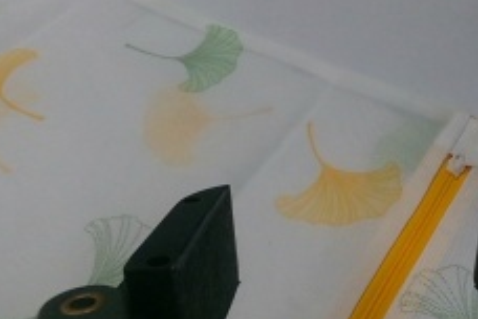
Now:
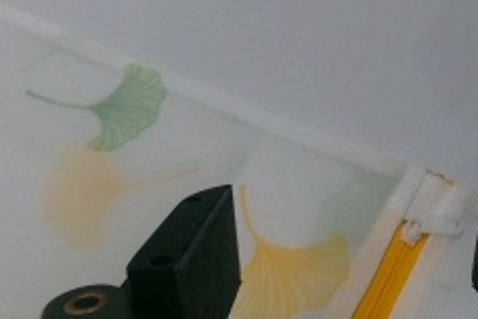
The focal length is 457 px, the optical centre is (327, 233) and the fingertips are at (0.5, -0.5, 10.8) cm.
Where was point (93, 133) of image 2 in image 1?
[182, 78]
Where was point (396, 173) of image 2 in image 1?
[444, 117]
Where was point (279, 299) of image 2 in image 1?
[343, 210]
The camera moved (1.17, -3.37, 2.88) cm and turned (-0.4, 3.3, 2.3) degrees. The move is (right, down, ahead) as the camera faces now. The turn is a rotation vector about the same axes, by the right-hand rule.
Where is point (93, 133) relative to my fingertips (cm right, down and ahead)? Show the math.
In image 1: (182, 78)
Lens distortion: small
Without the rotation = (182, 78) rotated by (0.4, -3.3, -2.3) degrees = (146, 78)
Shift in y = 78 - 133 = -55 px
Pixels from centre = 78 - 233 = -155 px
Depth = (focal length · move down - pixels from centre · move ahead) / shift = (457 · (-3.37) - (-155) · 2.88) / (-55) = (-1540.09 - (-446.4)) / (-55) = -1093.69 / (-55) = 19.9 cm
Right of the camera = (x - centre x) · depth / focal length = (93 - 327) · 19.9 / 457 = -10.2 cm
Down from the camera = (y - centre y) · depth / focal length = (133 - 233) · 19.9 / 457 = -4.4 cm
Offset = (right, down, depth) - fingertips = (-10.2, -4.4, 19.9) - (0.5, -0.5, 10.8) = (-10.7, -3.9, 9.1) cm
Is that point where the fingertips would close? no
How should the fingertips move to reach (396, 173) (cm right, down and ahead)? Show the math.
In image 1: (444, 117)
Lens distortion: small
Without the rotation = (444, 117) rotated by (0.4, -3.3, -2.3) degrees = (412, 111)
Shift in y = 111 - 173 = -62 px
Pixels from centre = 111 - 233 = -122 px
Depth = (focal length · move down - pixels from centre · move ahead) / shift = (457 · (-3.37) - (-122) · 2.88) / (-62) = (-1540.09 - (-351.36)) / (-62) = -1188.73 / (-62) = 19.2 cm
Right of the camera = (x - centre x) · depth / focal length = (396 - 327) · 19.2 / 457 = 2.9 cm
Down from the camera = (y - centre y) · depth / focal length = (173 - 233) · 19.2 / 457 = -2.5 cm
Offset = (right, down, depth) - fingertips = (2.9, -2.5, 19.2) - (0.5, -0.5, 10.8) = (2.4, -2.0, 8.4) cm
Is that point where the fingertips would close? no
